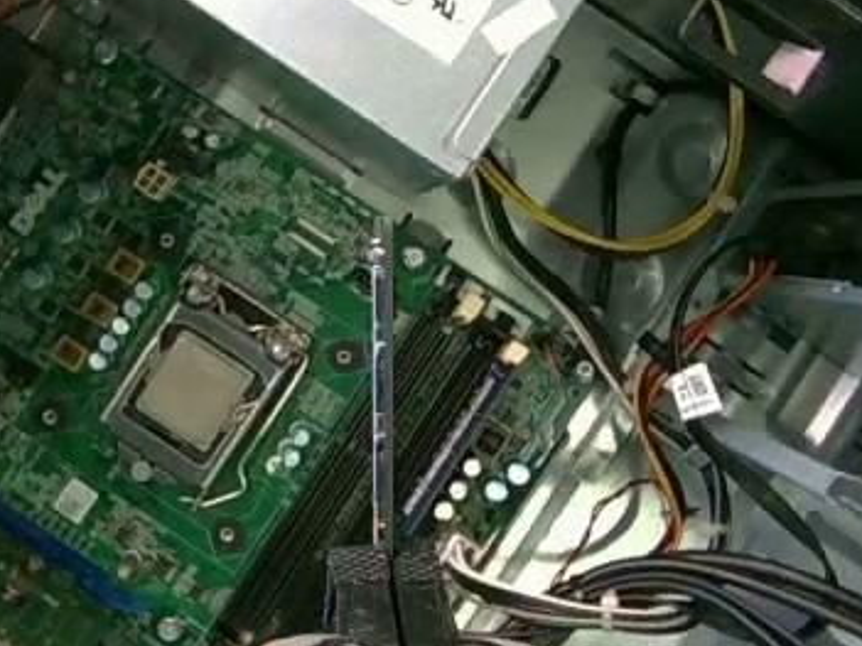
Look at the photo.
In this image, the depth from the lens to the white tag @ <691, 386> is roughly 26.7 centimeters.
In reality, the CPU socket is 4.7 centimeters wide.
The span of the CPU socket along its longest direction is 6.6 centimeters.
